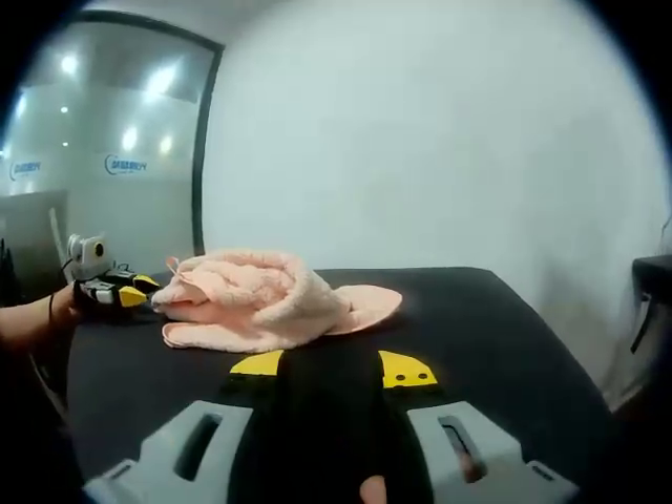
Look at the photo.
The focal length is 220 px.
Report the depth value at the surface at (308, 248). Round it.
That's 30 in.
between the surface at (225, 163) and the surface at (433, 267) which is further from camera
It's the surface at (225, 163).
Estimate the camera's range to the surface at (211, 196). Round it.
About 41 in from the camera.
What distance separates the surface at (433, 267) from the surface at (147, 216)? Round it.
~49 in
Nearer to camera: the surface at (498, 385), or the surface at (290, 110)?
The closer one is the surface at (498, 385).
What's the camera's distance to the surface at (147, 216)? Round it.
About 31 in.
